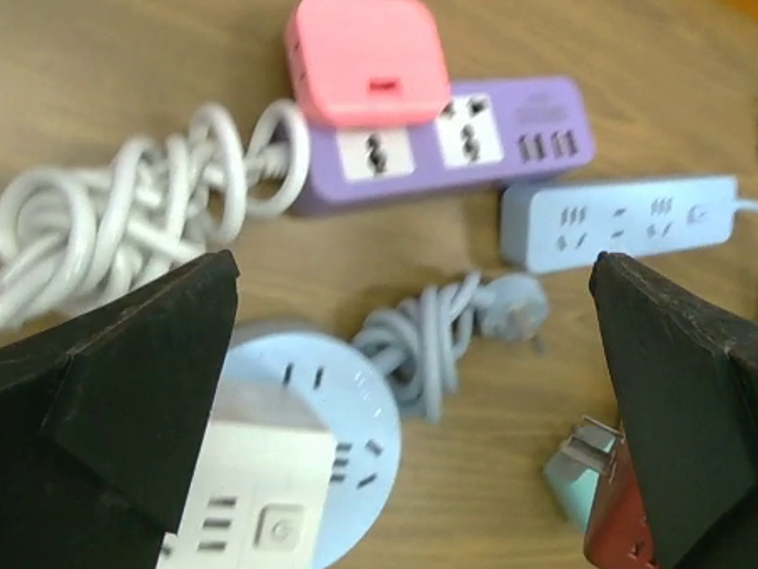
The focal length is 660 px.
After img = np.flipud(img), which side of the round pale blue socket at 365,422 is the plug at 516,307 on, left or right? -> right
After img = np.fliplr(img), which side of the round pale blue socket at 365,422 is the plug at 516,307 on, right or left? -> left
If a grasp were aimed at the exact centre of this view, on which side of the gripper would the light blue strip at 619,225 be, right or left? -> right
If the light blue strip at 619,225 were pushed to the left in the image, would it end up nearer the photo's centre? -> yes
